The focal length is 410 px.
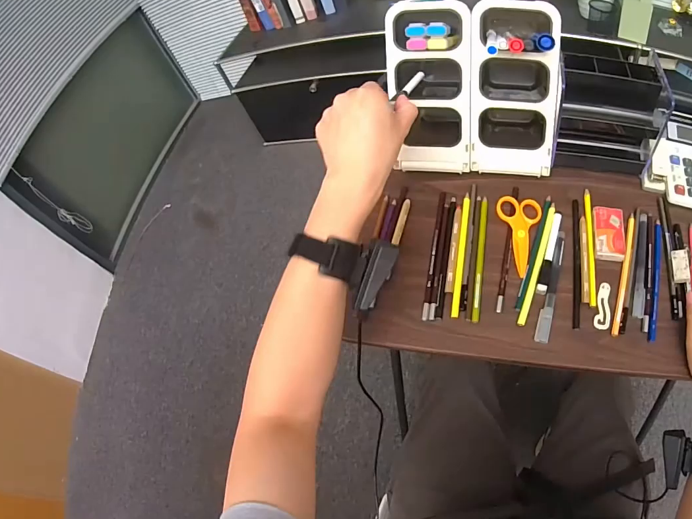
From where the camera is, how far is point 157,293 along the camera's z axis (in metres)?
1.613

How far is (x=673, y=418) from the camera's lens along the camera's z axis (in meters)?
0.796

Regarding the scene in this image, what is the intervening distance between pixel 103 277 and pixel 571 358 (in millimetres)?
2044

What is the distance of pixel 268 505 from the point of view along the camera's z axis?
0.807ft

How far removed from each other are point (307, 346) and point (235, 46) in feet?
4.703

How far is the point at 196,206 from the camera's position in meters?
1.792

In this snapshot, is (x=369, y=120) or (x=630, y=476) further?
(x=630, y=476)

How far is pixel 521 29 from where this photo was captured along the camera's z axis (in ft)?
1.528

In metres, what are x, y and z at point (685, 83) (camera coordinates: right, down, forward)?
(1.104, -0.677, 0.939)

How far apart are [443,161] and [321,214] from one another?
23.1 cm

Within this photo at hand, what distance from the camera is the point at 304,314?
0.341m

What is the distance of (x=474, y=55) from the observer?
0.418 m

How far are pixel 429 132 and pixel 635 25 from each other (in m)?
0.882

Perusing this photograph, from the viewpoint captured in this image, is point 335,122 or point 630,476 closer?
point 335,122

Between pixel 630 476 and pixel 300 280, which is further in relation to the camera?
pixel 630 476

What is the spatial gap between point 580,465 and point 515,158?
0.436 metres

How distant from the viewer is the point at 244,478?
0.271 metres

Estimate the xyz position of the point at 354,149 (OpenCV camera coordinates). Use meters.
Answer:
(0.005, -0.098, 0.356)

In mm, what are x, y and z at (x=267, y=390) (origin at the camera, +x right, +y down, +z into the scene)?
(-70, 107, 327)

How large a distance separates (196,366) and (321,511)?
26.94 inches

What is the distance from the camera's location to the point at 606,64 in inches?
46.28
